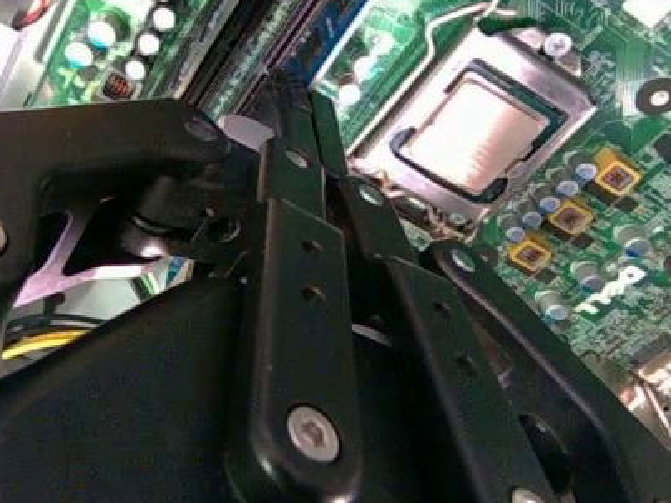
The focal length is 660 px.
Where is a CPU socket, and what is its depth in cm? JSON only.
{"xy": [469, 131], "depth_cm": 19.2}
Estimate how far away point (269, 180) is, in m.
0.12
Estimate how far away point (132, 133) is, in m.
0.11
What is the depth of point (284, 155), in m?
0.13
